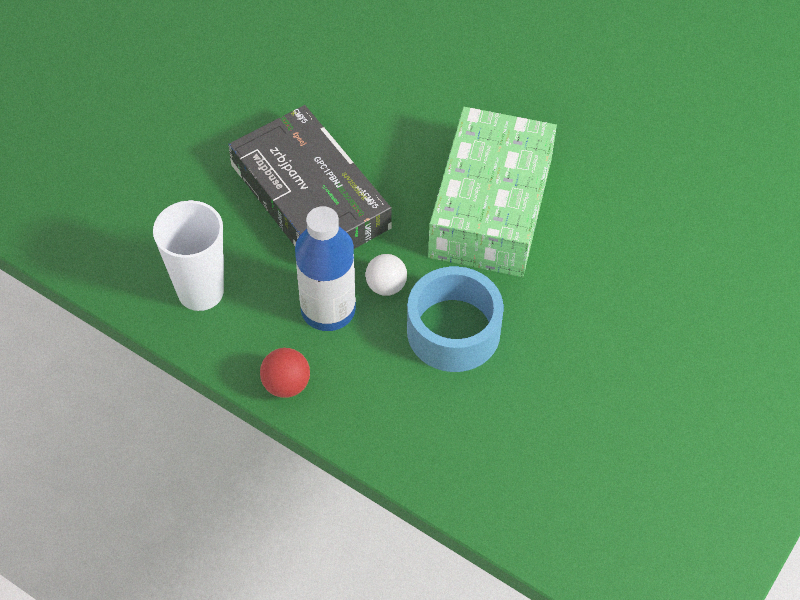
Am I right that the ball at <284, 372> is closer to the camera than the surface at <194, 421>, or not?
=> yes
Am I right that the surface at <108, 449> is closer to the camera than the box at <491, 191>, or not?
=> no
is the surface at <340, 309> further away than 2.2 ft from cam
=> yes
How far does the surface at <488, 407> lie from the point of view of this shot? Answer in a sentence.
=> I'd estimate 4.7 ft.
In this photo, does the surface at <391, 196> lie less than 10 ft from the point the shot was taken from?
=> yes
